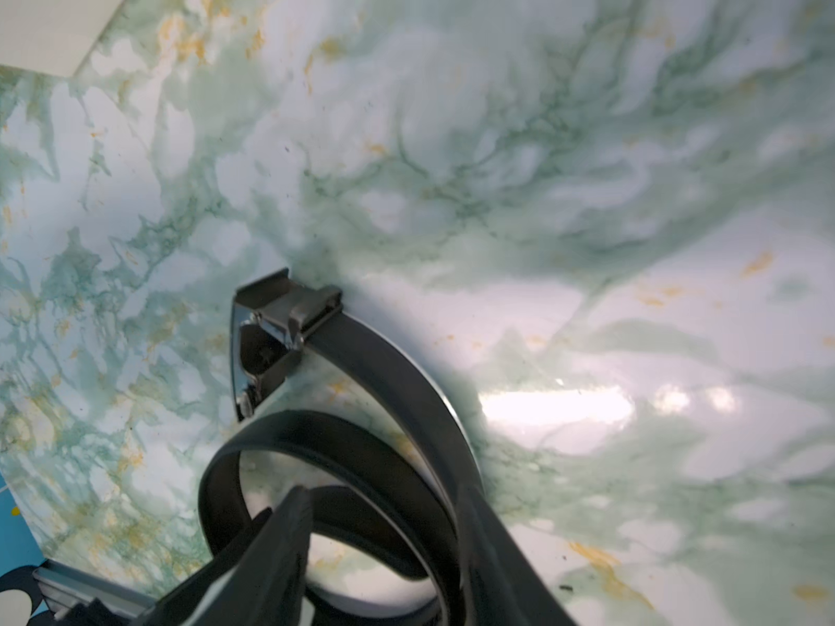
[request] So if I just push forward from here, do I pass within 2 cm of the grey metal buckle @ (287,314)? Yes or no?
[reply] no
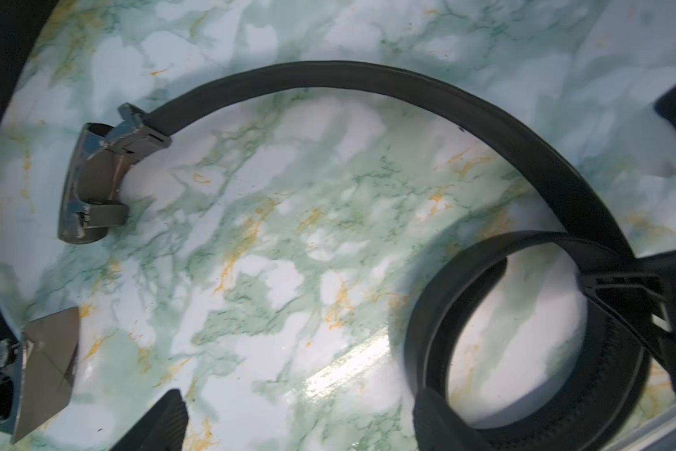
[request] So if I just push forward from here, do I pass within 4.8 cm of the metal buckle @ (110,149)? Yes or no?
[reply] no
